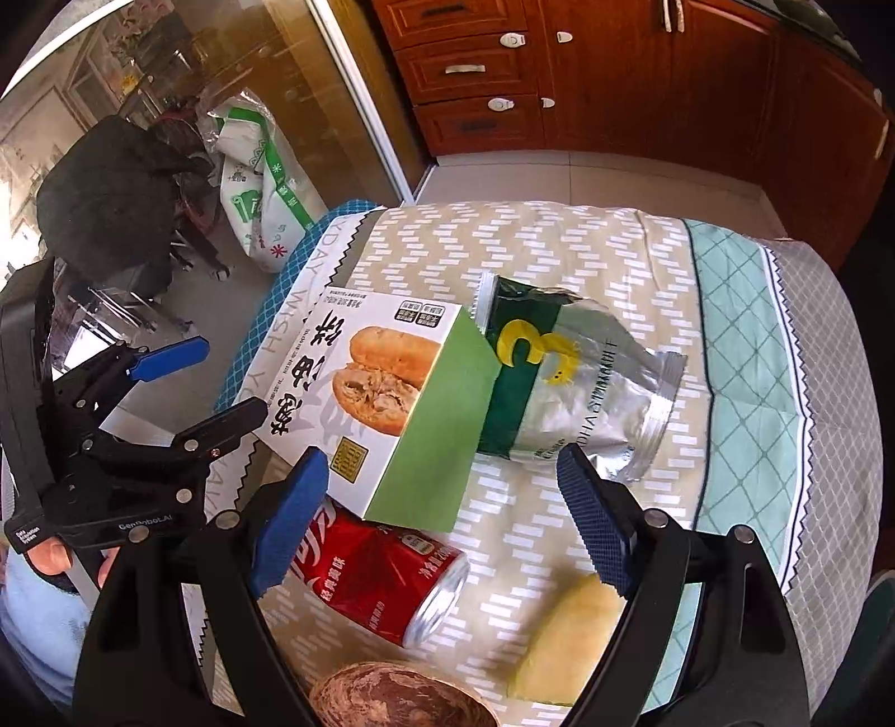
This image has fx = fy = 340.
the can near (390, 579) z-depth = 12.2 centimetres
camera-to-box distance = 14.2 centimetres
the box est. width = 11.1 centimetres
